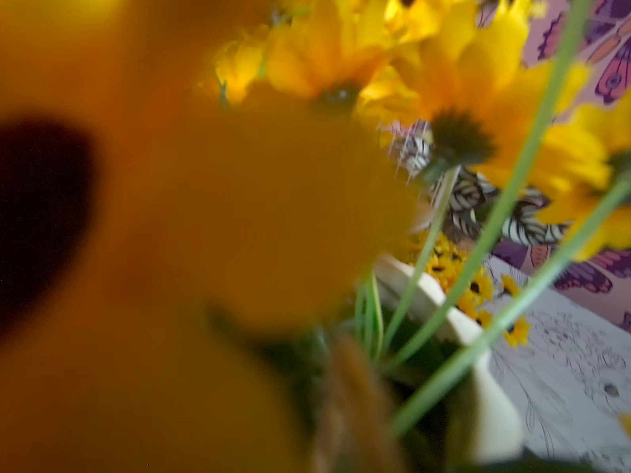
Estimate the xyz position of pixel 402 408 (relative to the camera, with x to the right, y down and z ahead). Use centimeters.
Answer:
(1.9, 3.5, 6.0)

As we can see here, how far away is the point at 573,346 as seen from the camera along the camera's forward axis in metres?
0.471

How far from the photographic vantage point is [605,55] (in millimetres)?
478

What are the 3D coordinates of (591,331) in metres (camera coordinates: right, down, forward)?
(0.467, 0.151, 0.503)

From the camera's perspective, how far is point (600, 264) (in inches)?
21.55

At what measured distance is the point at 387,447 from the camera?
5.1 centimetres

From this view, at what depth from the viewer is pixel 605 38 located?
1.553ft

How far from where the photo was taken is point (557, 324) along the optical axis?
0.505m

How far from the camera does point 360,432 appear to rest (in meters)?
0.050

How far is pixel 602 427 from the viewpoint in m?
0.370

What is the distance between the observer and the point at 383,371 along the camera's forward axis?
0.069m

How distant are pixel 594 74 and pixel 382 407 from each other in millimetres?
694

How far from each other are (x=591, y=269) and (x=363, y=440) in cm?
72.3

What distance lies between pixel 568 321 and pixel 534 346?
116 mm

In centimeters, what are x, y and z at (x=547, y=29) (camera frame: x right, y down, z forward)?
(42.2, -35.6, 52.1)
